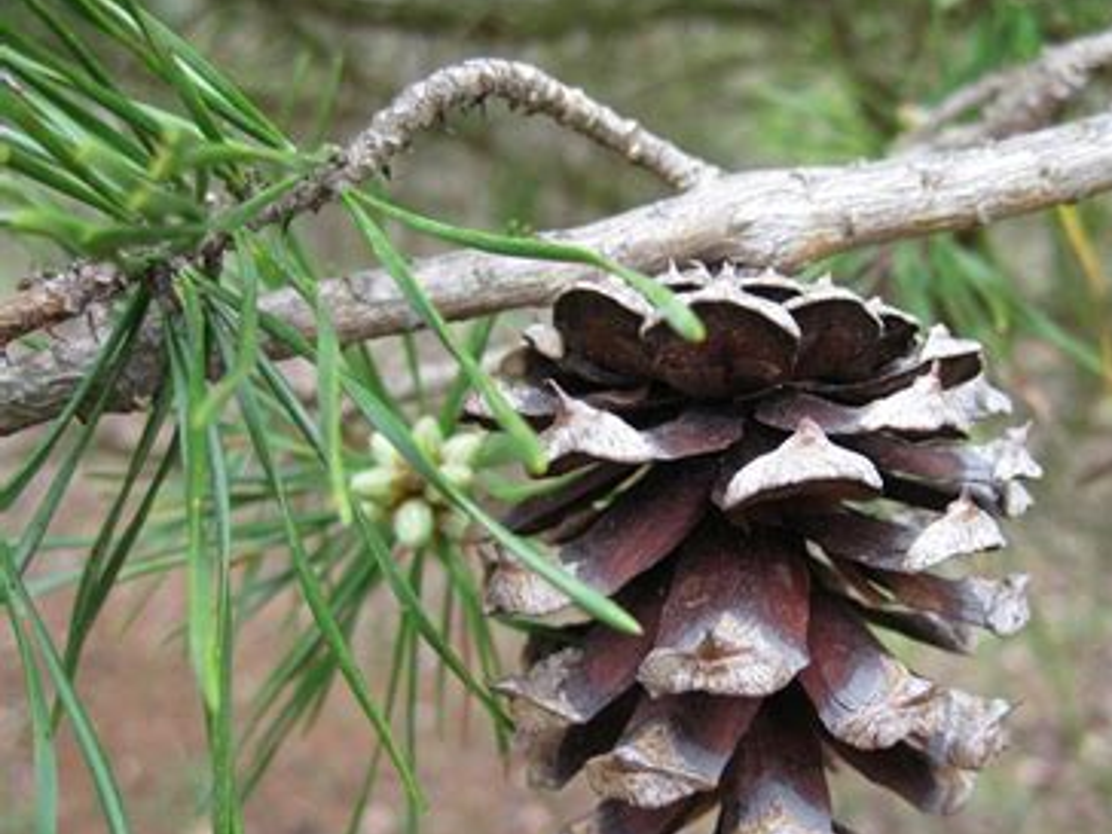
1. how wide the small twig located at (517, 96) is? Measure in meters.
around 0.003 m
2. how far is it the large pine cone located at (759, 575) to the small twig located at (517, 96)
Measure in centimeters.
around 4.8 cm
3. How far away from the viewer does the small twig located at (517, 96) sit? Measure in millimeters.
around 197 mm
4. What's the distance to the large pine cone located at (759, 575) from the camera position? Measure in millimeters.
around 196 mm
